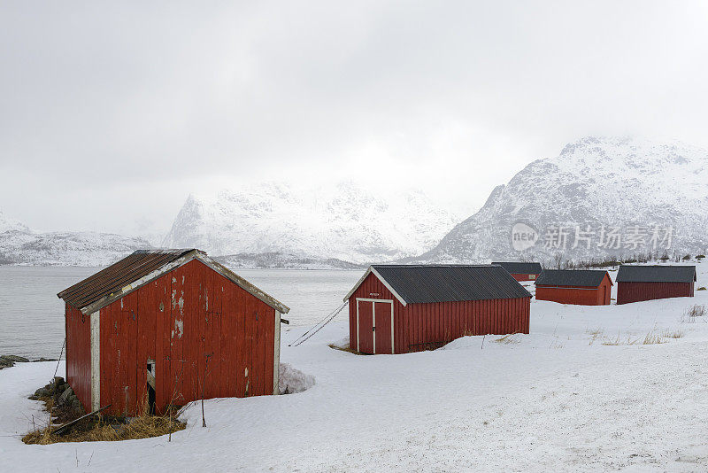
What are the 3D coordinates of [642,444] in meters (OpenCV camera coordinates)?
(4.21, 3.03, 7.40)

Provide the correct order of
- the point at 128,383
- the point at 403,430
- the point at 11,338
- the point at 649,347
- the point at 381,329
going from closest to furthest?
the point at 403,430
the point at 128,383
the point at 649,347
the point at 381,329
the point at 11,338

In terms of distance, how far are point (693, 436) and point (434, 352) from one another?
11.9 meters

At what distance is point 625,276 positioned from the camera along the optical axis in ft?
150

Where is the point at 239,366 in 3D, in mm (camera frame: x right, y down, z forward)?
(-3138, 3550, 13867)

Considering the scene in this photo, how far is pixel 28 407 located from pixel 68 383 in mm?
1758

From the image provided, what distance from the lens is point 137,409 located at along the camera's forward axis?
12.6m

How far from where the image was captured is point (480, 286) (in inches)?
979

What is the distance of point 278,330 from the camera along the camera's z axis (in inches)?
567

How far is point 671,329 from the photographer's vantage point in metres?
24.8

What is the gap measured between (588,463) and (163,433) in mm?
8496

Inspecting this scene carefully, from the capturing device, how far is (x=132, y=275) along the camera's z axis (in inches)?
553

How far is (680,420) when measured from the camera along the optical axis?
828 cm

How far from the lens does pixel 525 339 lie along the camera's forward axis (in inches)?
819

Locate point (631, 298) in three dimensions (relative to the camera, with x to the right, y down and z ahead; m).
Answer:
(24.69, 5.47, 45.06)

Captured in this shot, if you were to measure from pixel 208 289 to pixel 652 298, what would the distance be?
4347 centimetres

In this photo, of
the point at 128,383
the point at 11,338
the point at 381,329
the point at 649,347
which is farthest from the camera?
the point at 11,338

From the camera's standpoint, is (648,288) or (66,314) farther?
(648,288)

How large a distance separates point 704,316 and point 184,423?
1250 inches

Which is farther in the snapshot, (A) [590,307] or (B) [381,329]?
(A) [590,307]

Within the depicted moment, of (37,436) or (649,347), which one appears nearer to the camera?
(37,436)

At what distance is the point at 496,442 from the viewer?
8.48 m

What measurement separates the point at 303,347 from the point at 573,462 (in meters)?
21.8
